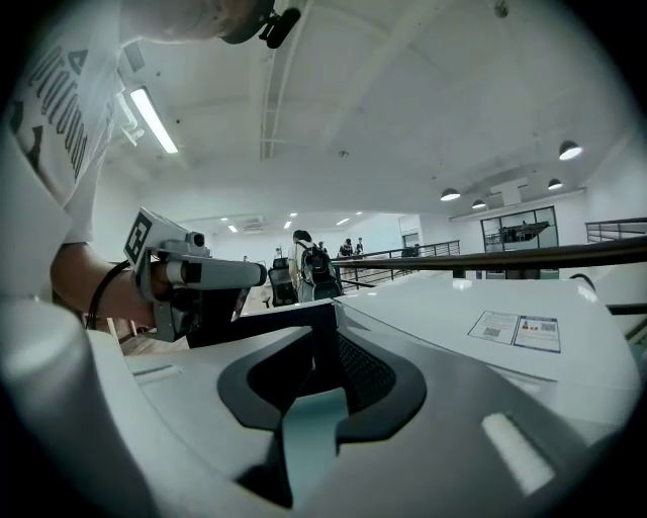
So how far away from us is the spot at pixel 302,158 in this picture? (Unit: cm) Just the number.
317
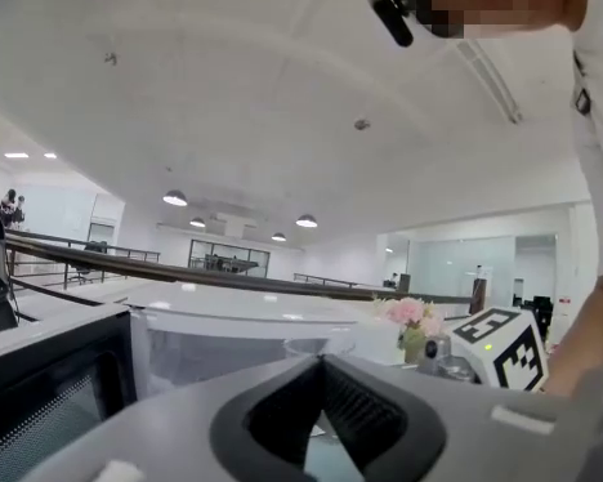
So how far away from us is the spot at pixel 236,129 in this picture? (Unit: cm) Just the number.
336
